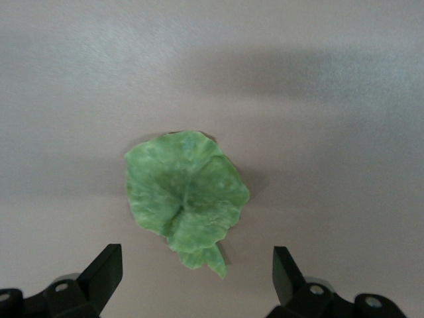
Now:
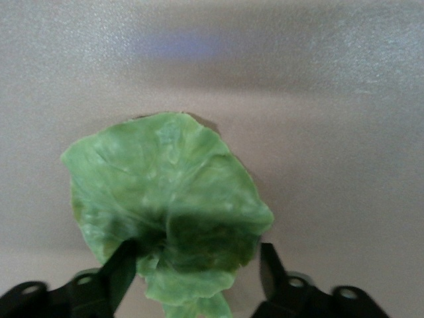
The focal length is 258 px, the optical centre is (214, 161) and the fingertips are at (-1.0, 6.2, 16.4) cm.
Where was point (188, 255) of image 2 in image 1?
[197, 218]
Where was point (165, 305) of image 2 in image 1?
[182, 252]
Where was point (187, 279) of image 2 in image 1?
[197, 234]
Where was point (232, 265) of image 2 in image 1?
[224, 224]
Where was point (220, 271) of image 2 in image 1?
[217, 228]
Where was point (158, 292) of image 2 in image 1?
[177, 243]
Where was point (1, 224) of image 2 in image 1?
[79, 198]
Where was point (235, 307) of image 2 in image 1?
[227, 260]
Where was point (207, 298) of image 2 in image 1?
[208, 249]
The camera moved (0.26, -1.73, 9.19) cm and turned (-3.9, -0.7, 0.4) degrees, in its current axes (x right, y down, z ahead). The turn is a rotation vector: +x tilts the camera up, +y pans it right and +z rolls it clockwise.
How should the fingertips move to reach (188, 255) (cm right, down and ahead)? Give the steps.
Same point in image 1: (197, 218)
Lens distortion: small
With the camera's turn undone = (197, 218) rotated by (3.9, 0.7, -0.4) degrees = (201, 200)
Disparity in y = 200 - 255 = -55 px
Pixels from centre = 200 - 161 = 39 px
Depth = (focal length * move down - pixels from centre * move ahead) / disparity = (258 * (-1.73) - 39 * 9.19) / (-55) = (-446.34 - 358.41) / (-55) = -804.75 / (-55) = 14.6 cm
Right of the camera = (x - centre x) * depth / focal length = (188 - 214) * 14.6 / 258 = -1.5 cm
Down from the camera = (y - centre y) * depth / focal length = (255 - 161) * 14.6 / 258 = 5.3 cm
From the fingertips = (right, down, depth) - fingertips = (-1.5, 5.3, 14.6) - (-1.0, 6.2, 16.4) = (-0.5, -0.9, -1.8) cm
Between the fingers? maybe
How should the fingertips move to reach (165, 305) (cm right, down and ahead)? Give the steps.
Same point in image 1: (182, 252)
Lens distortion: small
With the camera's turn undone = (182, 252) rotated by (3.9, 0.7, -0.4) degrees = (186, 233)
Disparity in y = 233 - 305 = -72 px
Pixels from centre = 233 - 161 = 72 px
Depth = (focal length * move down - pixels from centre * move ahead) / disparity = (258 * (-1.73) - 72 * 9.19) / (-72) = (-446.34 - 661.68) / (-72) = -1108.02 / (-72) = 15.4 cm
Right of the camera = (x - centre x) * depth / focal length = (165 - 214) * 15.4 / 258 = -2.9 cm
Down from the camera = (y - centre y) * depth / focal length = (305 - 161) * 15.4 / 258 = 8.6 cm
From the fingertips = (right, down, depth) - fingertips = (-2.9, 8.6, 15.4) - (-1.0, 6.2, 16.4) = (-1.9, 2.4, -1.0) cm
Between the fingers? no
